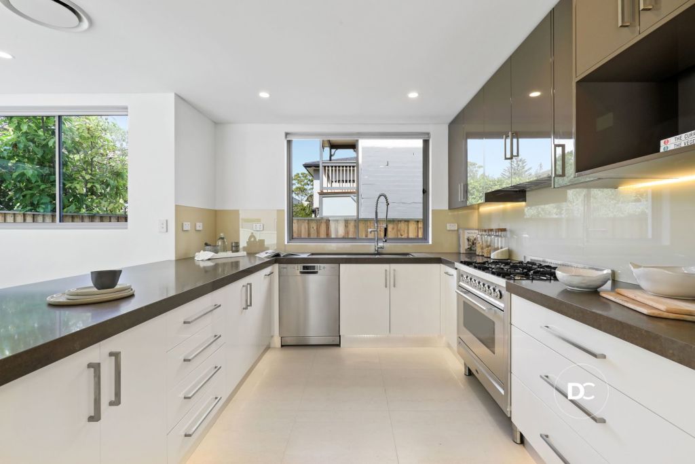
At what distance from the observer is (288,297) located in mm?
3053

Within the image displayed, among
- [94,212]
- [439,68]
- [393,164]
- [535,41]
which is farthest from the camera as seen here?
[393,164]

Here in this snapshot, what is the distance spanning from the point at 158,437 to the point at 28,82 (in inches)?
125

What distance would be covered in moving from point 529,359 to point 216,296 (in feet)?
5.70

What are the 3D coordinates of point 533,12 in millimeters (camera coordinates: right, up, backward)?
(1047, 1237, -1701)

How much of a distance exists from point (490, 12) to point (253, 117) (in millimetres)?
2480

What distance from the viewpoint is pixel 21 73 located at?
241cm

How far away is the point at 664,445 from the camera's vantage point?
2.70 ft

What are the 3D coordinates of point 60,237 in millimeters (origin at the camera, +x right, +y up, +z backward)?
(-2689, -51, -2820)

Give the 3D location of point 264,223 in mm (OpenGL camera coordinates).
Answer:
(-987, 97, -3580)

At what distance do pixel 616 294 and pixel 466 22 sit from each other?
1.64m

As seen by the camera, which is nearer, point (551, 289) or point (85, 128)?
point (551, 289)

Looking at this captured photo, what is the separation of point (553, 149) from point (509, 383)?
1.32 metres

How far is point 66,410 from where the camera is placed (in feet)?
2.77

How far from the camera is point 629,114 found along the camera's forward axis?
1.40 m

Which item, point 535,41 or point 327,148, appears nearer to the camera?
point 535,41

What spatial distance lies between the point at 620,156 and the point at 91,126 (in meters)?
4.09

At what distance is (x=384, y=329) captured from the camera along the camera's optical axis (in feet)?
9.95

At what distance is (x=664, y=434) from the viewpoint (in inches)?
32.5

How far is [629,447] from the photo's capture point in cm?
93

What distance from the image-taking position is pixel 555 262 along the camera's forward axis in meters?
2.10

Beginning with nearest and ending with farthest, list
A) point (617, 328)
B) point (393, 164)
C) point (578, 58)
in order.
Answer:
point (617, 328) → point (578, 58) → point (393, 164)

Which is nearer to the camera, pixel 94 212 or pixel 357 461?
pixel 357 461
